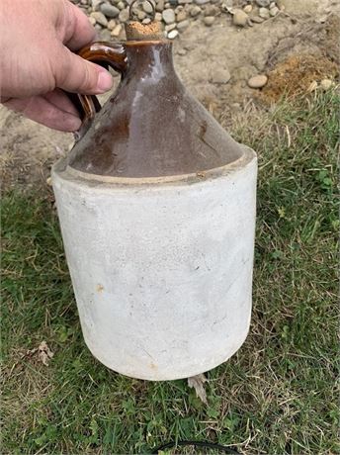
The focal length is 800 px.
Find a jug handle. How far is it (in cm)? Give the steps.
Pixel: (105, 60)
Opposite edges: (75, 138), (111, 43)
Span in the image = sqrt((111 - 75)**2 + (138 - 43)**2) = 102 px
True span ~ 8.2 cm
Distance from the camera = focal length * true span / span in the image = 800 * 8.2 / 102 = 64.3 cm
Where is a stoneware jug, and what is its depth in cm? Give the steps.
Pixel: (156, 220)
Opposite edges: (132, 21), (174, 377)
Span in the image = sqrt((174 - 132)**2 + (377 - 21)**2) = 358 px
True span ~ 27.7 cm
Distance from the camera = focal length * true span / span in the image = 800 * 27.7 / 358 = 61.9 cm
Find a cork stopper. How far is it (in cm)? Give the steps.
Pixel: (143, 31)
Opposite edges: (126, 30), (161, 32)
Span in the image = sqrt((161 - 126)**2 + (32 - 30)**2) = 35 px
True span ~ 2.8 cm
Distance from the camera = focal length * true span / span in the image = 800 * 2.8 / 35 = 64.0 cm
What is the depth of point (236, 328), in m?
0.68
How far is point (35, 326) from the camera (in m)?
0.88
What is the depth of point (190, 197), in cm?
58.9
